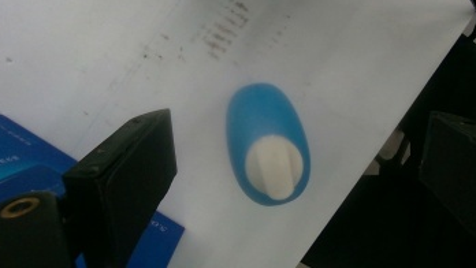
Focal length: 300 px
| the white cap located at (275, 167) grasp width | 3 centimetres |
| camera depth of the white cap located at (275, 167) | 16 centimetres |
